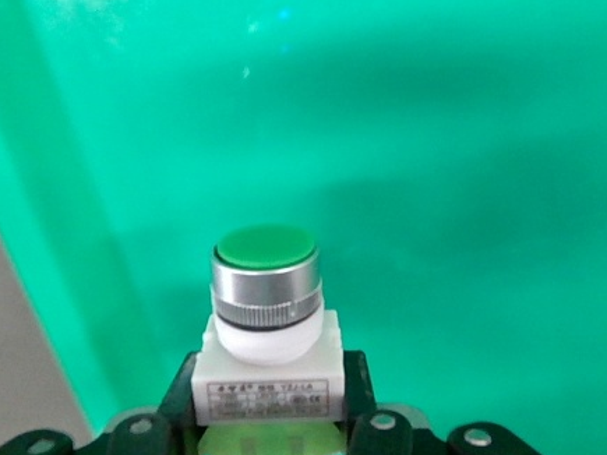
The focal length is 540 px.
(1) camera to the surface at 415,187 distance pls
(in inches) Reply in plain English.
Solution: In camera coordinates, the surface at 415,187 has a depth of 8.1 in.
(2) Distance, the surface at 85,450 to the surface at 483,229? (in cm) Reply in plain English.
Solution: A straight line from the surface at 85,450 to the surface at 483,229 would be 15.8 cm long.
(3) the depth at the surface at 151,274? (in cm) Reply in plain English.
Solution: From where the picture was taken, the surface at 151,274 is about 21.9 cm away.
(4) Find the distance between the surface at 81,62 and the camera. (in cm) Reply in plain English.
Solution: In this image, the depth of the surface at 81,62 is roughly 18.5 cm.
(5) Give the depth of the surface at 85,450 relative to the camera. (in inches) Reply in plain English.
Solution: The estimated depth of the surface at 85,450 from the camera is 4.7 in.
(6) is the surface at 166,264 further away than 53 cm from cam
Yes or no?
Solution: No.
